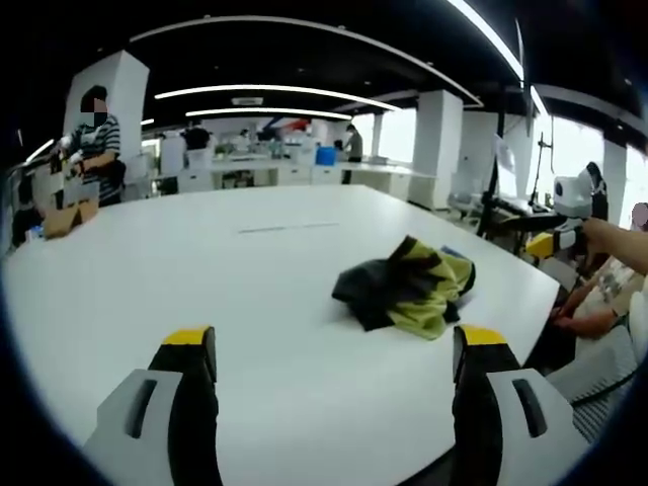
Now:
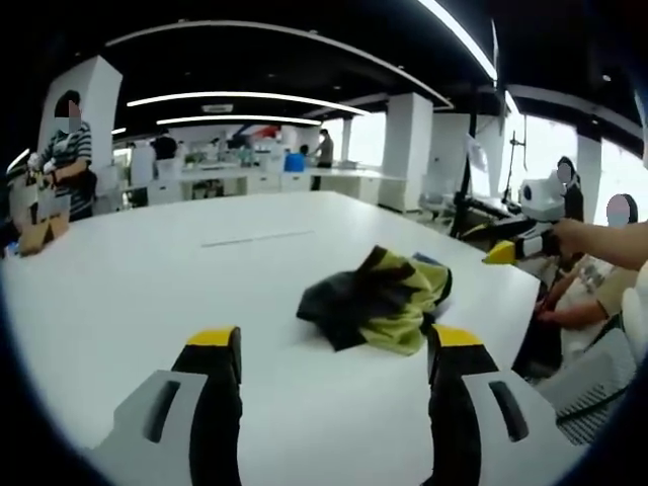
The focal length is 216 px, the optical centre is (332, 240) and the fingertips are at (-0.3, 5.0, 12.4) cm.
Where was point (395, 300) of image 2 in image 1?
[422, 287]
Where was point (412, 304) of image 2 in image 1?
[437, 292]
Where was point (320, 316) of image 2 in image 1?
[354, 298]
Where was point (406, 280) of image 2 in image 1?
[433, 269]
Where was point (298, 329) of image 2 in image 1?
[331, 309]
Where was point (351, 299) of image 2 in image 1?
[384, 286]
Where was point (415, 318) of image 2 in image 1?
[439, 305]
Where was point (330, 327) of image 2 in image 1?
[361, 310]
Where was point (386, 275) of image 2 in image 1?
[415, 264]
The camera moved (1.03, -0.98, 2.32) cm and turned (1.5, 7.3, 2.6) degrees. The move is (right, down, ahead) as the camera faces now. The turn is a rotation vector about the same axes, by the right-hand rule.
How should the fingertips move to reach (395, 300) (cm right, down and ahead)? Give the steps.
Same point in image 1: (422, 287)
Lens distortion: small
Without the rotation = (422, 287) rotated by (-1.5, -7.3, -2.6) degrees = (394, 287)
Parallax in y = 287 - 300 = -13 px
Pixels from centre = 287 - 240 = 47 px
Depth = (focal length × move down - pixels from centre × move ahead) / parallax = (216 × (-0.98) - 47 × 2.32) / (-13) = (-211.68 - 109.04) / (-13) = -320.72 / (-13) = 24.7 cm
Right of the camera ≈ 7.7 cm
Down from the camera ≈ 7.4 cm
From the fingertips = (right, down, depth) - fingertips = (7.7, 7.4, 24.7) - (-0.3, 5.0, 12.4) = (8.0, 2.4, 12.3) cm
Would closing now pinch that exact spot? no
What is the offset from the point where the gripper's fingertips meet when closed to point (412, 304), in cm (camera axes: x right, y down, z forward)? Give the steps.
Same point in image 1: (437, 292)
Lens distortion: noticeable, but triangulation still works here
Without the rotation = (437, 292) rotated by (-1.5, -7.3, -2.6) degrees = (408, 291)
Parallax in y = 291 - 304 = -13 px
Pixels from centre = 291 - 240 = 51 px
Depth = (focal length × move down - pixels from centre × move ahead) / parallax = (216 × (-0.98) - 51 × 2.32) / (-13) = (-211.68 - 118.32) / (-13) = -330 / (-13) = 25.4 cm
Right of the camera ≈ 10.2 cm
Down from the camera ≈ 8.2 cm
From the fingertips = (right, down, depth) - fingertips = (10.2, 8.2, 25.4) - (-0.3, 5.0, 12.4) = (10.5, 3.2, 13.0) cm
Would closing now pinch that exact spot? no
